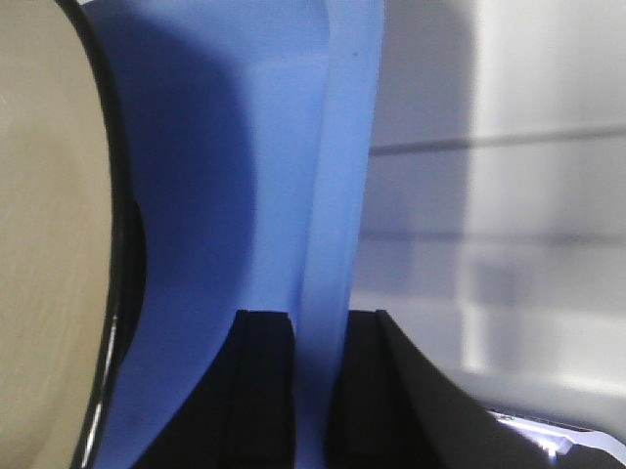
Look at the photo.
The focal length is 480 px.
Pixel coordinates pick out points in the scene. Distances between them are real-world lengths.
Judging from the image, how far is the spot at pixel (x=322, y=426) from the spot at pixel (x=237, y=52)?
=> The distance is about 5.6in.
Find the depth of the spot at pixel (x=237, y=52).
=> The camera is 7.2in from the spot at pixel (x=237, y=52).
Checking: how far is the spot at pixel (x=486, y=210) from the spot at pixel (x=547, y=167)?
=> Somewhere around 1.0in.
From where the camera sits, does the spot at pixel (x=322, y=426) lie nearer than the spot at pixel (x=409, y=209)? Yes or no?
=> yes
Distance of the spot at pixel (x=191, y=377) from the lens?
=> Somewhere near 7.1in.
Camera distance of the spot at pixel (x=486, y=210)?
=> I'd say 7.5in.
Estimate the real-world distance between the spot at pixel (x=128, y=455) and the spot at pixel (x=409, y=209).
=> Somewhere around 5.6in.
